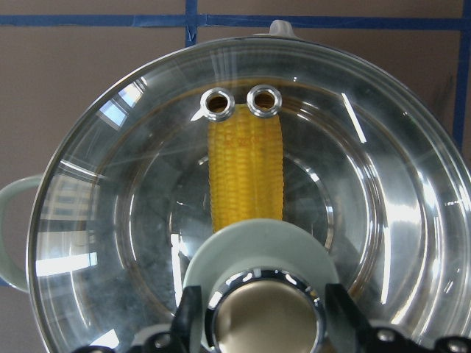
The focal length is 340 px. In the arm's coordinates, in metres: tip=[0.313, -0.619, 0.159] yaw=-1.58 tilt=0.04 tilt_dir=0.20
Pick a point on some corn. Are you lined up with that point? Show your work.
Corn: at (244, 143)
Spot straight below the gripper: (263, 302)
Error right in the picture ≈ -0.008 m
Error up in the picture ≈ 0.078 m
Picture right, in the arm's axes = (cos(yaw), sin(yaw)) = (cos(-1.58), sin(-1.58)) = (-0.009, -1.000)
Picture up, in the arm's axes = (-sin(yaw), cos(yaw)) = (1.000, -0.009)
Move = error right * picture right + error up * picture up = -0.008 * (-0.009, -1.000) + 0.078 * (1.000, -0.009) = (0.078, 0.007) m
Target = tip + move = (0.313, -0.619) + (0.078, 0.007) = (0.391, -0.612) m
Length of the move = sqrt(0.078^2 + 0.007^2) = 0.078 m
Lined up (within 0.02 m)? 0.078 >= 0.02, so no
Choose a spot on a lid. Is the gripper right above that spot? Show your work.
Lid: at (377, 176)
Spot straight below the gripper: (263, 302)
Error right in the picture ≈ 0.083 m
Error up in the picture ≈ 0.054 m
Picture right, in the arm's axes = (cos(yaw), sin(yaw)) = (cos(-1.58), sin(-1.58)) = (-0.009, -1.000)
Picture up, in the arm's axes = (-sin(yaw), cos(yaw)) = (1.000, -0.009)
Move = error right * picture right + error up * picture up = 0.083 * (-0.009, -1.000) + 0.054 * (1.000, -0.009) = (0.053, -0.083) m
Target = tip + move = (0.313, -0.619) + (0.053, -0.083) = (0.366, -0.702) m
Length of the move = sqrt(0.053^2 + (-0.083)^2) = 0.098 m
Lined up (within 0.02 m)? 0.098 >= 0.02, so no
